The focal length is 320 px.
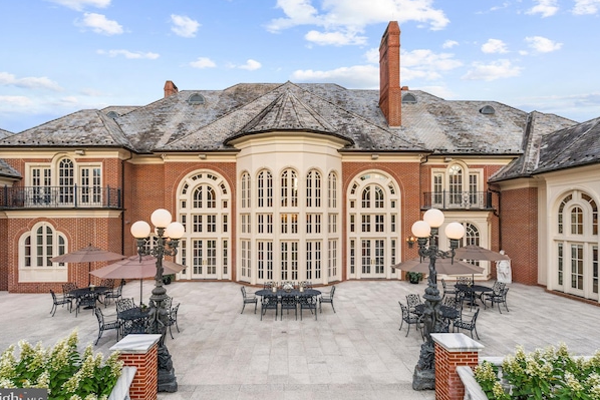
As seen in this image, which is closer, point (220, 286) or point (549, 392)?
point (549, 392)

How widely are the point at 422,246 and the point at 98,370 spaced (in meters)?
7.10

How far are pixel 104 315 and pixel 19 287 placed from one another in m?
8.01

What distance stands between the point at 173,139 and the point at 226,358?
14.9 m

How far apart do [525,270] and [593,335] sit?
8109 millimetres

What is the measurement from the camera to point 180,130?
66.8ft

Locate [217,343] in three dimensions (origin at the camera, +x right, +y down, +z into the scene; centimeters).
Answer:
(-247, 427, 943)

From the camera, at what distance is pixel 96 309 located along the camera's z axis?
991 cm

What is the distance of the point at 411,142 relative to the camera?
19112 mm

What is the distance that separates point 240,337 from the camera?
32.4ft

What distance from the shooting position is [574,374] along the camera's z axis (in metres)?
5.29

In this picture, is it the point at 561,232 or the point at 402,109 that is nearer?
the point at 561,232

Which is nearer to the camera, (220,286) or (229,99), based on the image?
(220,286)

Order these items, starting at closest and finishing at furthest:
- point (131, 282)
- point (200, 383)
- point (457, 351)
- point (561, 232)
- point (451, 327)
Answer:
point (457, 351) → point (200, 383) → point (451, 327) → point (561, 232) → point (131, 282)

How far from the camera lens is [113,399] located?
532cm

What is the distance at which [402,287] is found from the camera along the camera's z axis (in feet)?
55.1

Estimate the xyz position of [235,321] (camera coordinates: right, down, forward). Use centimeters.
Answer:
(-234, 437, 1140)

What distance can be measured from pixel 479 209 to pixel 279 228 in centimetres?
1222

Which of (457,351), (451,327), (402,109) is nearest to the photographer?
(457,351)

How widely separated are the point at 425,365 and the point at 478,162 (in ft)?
53.1

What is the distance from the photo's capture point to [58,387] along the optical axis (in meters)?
5.11

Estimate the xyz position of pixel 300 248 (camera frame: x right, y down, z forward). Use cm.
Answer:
(3, 245, 1612)

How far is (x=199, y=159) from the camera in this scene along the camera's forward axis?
717 inches
